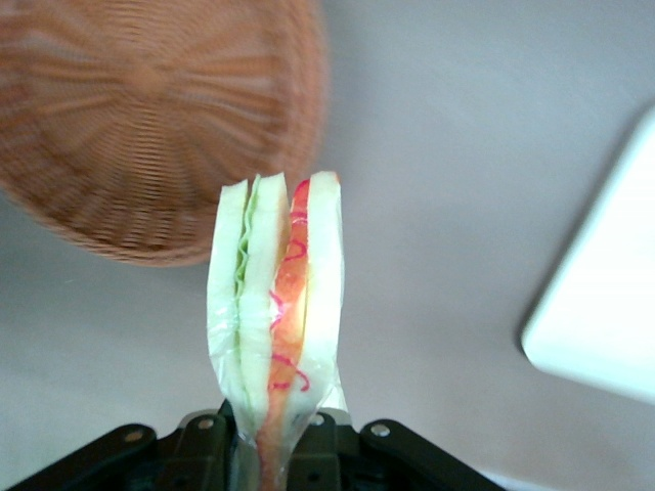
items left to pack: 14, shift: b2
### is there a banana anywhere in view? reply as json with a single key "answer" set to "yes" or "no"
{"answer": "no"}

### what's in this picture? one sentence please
a black gripper is holding a plastic-wrapped sandwich over a grey surface, with a round brown wicker basket at the upper left and part of a white object on the right.

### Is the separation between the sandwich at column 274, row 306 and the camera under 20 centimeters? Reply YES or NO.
YES.

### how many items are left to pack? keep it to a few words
14 items

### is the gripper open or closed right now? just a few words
closed on an item

